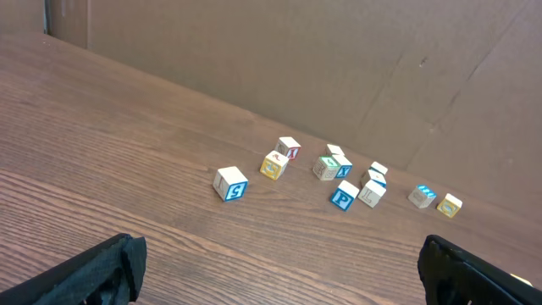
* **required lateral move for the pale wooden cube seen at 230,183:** left
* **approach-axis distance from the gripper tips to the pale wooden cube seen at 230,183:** 219 millimetres
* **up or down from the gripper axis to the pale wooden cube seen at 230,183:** down
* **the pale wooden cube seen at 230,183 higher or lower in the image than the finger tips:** higher
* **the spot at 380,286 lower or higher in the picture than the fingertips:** lower
